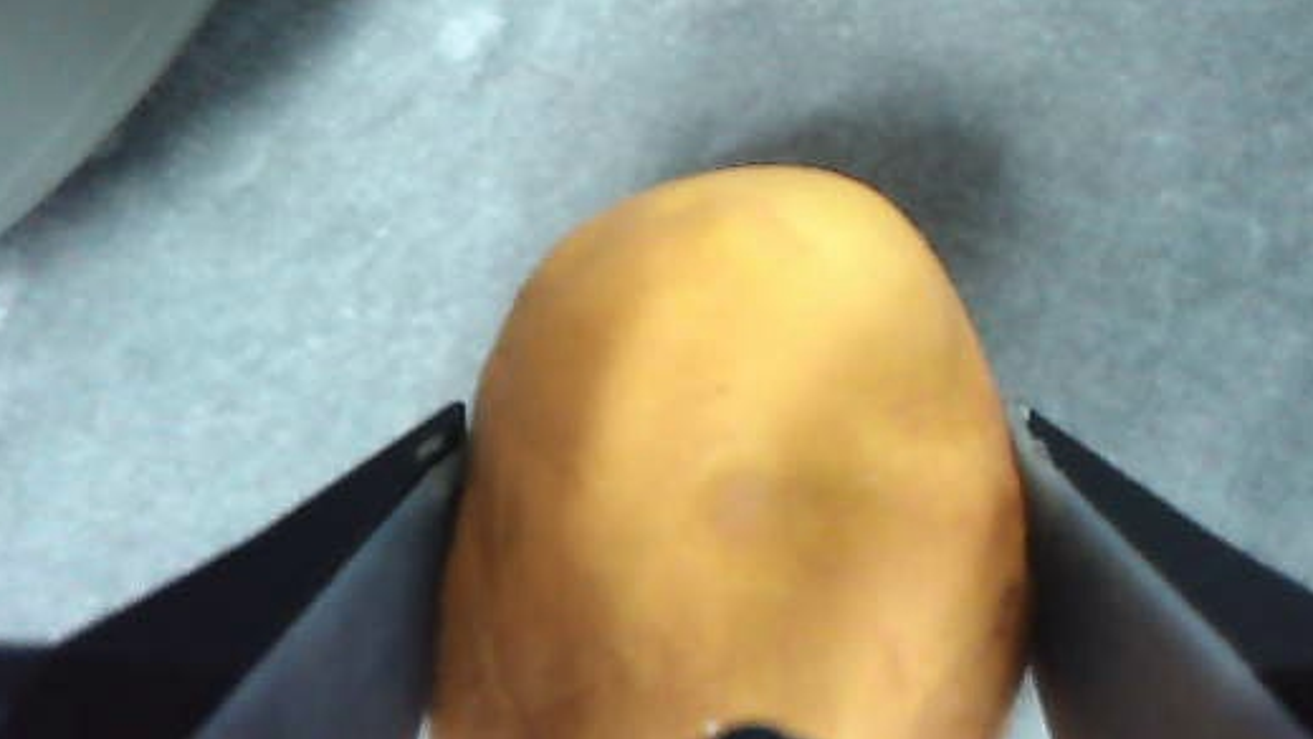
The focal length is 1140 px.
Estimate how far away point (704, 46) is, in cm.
15.6
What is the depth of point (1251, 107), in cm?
14.9
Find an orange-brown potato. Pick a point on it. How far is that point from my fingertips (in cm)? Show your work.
Where the fingertips would meet: at (734, 434), depth ≈ 13.4 cm
Orange-brown potato: at (742, 509), depth ≈ 9.2 cm
Forward = object depth - fingertip depth = 9.2 - 13.4 = -4.2 cm
Right of the fingertips ≈ 0.1 cm
Down from the fingertips ≈ -0.2 cm
Straight-line distance = √(forward² + right² + down²) = √((-4.2)² + 0.1² + (-0.2)²) = 4.2 cm
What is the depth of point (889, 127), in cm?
15.4
